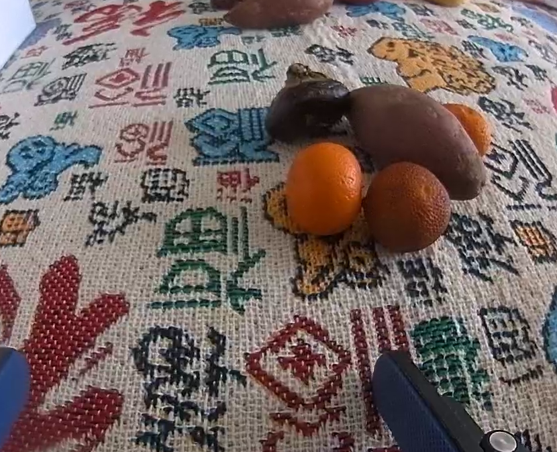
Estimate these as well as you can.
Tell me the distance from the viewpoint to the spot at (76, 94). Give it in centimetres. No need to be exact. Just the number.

24

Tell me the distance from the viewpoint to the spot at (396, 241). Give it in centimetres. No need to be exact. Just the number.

15

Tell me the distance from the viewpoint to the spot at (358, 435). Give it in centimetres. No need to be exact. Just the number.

11

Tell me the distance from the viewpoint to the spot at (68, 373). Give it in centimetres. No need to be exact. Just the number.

11

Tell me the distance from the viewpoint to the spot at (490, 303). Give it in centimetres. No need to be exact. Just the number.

14

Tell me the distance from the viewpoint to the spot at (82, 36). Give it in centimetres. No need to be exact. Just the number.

32

